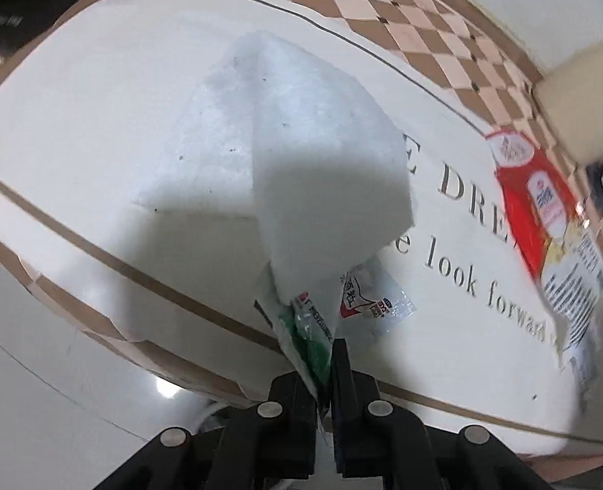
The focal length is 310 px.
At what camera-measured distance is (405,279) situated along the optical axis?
156mm

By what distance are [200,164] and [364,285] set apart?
0.322 ft

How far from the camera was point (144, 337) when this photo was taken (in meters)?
0.115

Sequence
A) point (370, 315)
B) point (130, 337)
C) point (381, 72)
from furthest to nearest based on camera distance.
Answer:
1. point (381, 72)
2. point (370, 315)
3. point (130, 337)

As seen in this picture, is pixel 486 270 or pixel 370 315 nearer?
pixel 370 315

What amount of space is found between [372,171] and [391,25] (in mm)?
211

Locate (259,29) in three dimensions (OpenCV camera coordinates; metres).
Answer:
(-0.033, -0.158, 0.186)

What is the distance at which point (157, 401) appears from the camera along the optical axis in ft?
2.377

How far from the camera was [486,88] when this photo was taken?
274 mm

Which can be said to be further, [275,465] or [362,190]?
[362,190]

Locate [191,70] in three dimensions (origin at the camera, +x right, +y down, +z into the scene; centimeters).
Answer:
(-6.7, -10.5, 15.6)

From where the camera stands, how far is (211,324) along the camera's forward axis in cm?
12.1

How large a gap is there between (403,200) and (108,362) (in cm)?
88.9

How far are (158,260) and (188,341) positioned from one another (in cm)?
3.6

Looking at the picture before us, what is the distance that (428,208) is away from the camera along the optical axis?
0.580ft

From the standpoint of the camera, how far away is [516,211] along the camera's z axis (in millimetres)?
204

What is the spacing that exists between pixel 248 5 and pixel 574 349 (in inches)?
16.41

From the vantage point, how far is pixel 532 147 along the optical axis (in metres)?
0.249

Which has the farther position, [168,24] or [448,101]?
[448,101]

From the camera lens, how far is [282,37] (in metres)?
0.189

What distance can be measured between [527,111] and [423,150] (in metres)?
0.265

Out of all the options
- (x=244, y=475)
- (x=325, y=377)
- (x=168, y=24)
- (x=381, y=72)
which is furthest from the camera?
(x=381, y=72)

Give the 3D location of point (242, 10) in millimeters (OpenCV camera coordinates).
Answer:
(-49, -184, 190)
